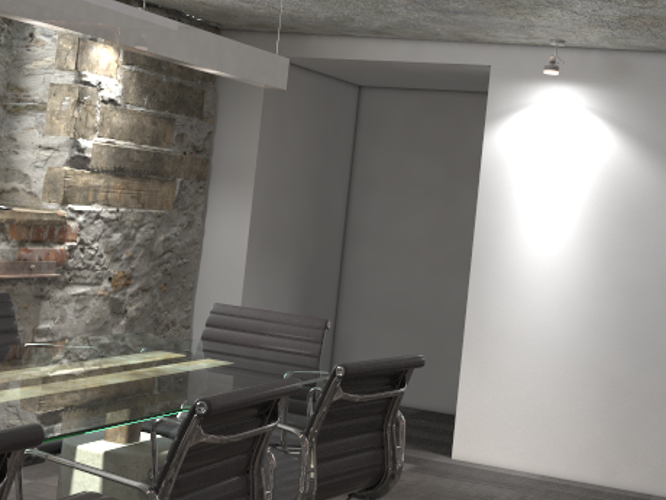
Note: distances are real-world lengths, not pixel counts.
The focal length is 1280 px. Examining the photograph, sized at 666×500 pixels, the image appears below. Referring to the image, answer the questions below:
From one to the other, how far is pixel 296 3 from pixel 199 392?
2875 mm

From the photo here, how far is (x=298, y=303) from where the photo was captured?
785 cm

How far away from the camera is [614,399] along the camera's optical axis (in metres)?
6.33

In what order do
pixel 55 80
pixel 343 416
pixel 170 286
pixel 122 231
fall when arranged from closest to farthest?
pixel 343 416
pixel 55 80
pixel 122 231
pixel 170 286

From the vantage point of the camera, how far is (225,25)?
7.01m

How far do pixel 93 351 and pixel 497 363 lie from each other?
9.70 feet

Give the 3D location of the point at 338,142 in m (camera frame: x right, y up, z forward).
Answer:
(0.03, 0.68, 8.12)

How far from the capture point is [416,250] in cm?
819

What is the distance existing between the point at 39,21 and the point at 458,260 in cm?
515

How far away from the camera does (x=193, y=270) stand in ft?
23.6

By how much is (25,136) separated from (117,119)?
48cm

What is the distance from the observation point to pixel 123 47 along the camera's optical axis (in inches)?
142

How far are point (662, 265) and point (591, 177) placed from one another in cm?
56

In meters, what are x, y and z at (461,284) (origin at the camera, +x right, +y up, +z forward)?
(0.80, -0.22, 8.07)

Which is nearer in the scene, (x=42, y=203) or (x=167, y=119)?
(x=42, y=203)

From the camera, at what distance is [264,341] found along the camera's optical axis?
4638 millimetres

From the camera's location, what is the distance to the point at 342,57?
22.7ft

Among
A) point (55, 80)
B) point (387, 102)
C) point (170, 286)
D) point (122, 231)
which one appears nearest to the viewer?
point (55, 80)

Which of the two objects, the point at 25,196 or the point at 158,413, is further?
the point at 25,196

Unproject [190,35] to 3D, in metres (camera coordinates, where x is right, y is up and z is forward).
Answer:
(-0.43, 0.65, 3.88)

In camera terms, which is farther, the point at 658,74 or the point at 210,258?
the point at 210,258

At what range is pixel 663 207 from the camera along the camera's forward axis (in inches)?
245

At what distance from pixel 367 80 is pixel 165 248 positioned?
6.12ft
